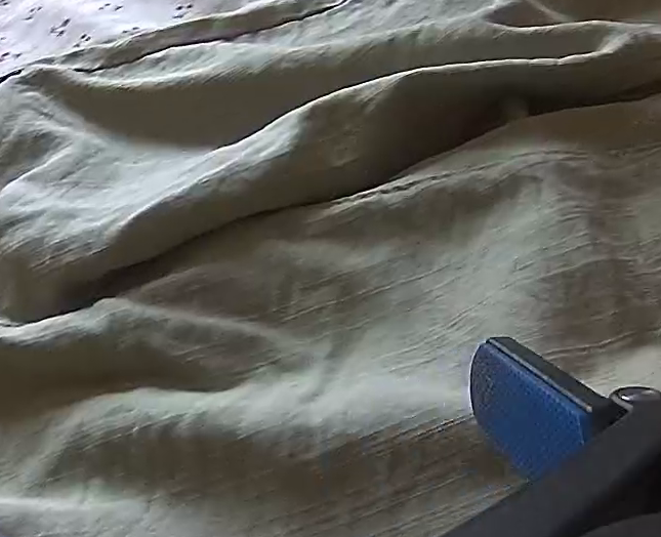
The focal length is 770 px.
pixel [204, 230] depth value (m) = 0.231
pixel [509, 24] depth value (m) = 0.265
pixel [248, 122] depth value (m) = 0.291
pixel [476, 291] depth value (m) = 0.197
